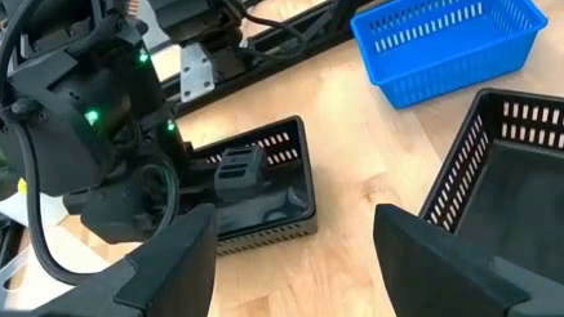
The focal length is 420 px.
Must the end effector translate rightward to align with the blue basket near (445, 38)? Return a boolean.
true
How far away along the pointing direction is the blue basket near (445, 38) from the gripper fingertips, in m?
0.385 metres in the pointing direction.
